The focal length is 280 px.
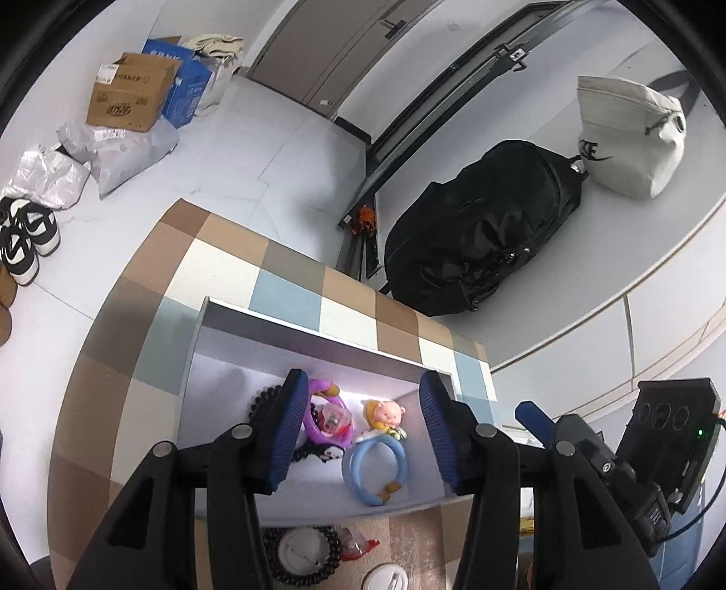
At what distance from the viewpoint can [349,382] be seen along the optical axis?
0.652 feet

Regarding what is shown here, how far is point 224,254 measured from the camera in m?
0.21

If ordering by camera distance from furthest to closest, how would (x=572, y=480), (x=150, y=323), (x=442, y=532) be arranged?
1. (x=442, y=532)
2. (x=150, y=323)
3. (x=572, y=480)

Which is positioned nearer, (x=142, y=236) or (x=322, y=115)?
(x=142, y=236)

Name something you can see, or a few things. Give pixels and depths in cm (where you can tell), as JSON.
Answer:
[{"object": "white lid", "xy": [388, 578]}, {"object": "black beaded bracelet", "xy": [261, 400]}, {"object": "purple bracelet", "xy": [325, 419]}, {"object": "red-and-white trinket", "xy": [358, 542], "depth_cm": 13.3}, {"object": "black bag", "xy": [480, 236], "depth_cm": 43.9}, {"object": "white disc", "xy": [301, 558]}]

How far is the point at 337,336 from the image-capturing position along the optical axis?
24.3cm

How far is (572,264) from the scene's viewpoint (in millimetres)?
398

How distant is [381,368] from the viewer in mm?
184

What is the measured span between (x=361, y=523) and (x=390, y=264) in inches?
20.65

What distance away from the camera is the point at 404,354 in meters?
0.28

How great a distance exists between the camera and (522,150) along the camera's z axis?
41.1 centimetres

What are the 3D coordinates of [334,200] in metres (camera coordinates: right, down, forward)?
(-0.128, -0.509, 1.230)

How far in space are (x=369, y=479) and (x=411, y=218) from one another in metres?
0.57

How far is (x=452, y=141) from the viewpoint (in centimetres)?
93.2

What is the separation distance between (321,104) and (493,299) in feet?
7.06

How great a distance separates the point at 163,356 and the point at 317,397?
10.9cm

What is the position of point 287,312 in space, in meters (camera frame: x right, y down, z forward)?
(-0.060, 0.003, 0.221)

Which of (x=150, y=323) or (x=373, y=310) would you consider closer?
(x=150, y=323)
